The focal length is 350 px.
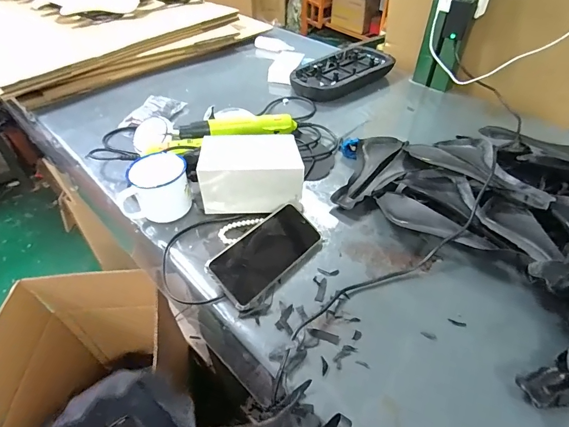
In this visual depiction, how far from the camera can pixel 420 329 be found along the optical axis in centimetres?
43.8

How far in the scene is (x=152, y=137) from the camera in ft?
2.221

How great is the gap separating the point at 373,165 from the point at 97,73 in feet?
2.367

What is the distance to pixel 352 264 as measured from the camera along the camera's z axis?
51.2 centimetres

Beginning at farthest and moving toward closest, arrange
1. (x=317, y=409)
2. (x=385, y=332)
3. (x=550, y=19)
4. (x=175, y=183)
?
1. (x=550, y=19)
2. (x=175, y=183)
3. (x=385, y=332)
4. (x=317, y=409)

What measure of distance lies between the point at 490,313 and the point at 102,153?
26.99 inches

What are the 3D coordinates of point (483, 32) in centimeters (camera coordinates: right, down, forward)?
(45.3, -41.3, 80.8)

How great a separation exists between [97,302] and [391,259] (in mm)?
741

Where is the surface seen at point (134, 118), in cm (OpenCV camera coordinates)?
(-31.9, -20.1, 75.5)

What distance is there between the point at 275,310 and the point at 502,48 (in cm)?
78.7

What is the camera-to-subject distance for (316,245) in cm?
52.1

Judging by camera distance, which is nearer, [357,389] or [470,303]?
[357,389]

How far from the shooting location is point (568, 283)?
397mm

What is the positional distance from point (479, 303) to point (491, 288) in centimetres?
3.6

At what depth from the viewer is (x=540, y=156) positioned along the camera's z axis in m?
0.545

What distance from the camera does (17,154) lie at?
71.25 inches

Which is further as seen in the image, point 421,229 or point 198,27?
point 198,27

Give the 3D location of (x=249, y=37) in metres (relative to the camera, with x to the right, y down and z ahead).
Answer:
(-0.110, -0.549, 1.110)

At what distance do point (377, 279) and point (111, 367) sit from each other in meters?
0.998

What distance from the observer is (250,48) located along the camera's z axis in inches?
43.59

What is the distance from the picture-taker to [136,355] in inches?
44.71

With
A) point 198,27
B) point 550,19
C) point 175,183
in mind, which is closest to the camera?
point 175,183

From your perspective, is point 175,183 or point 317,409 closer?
point 317,409
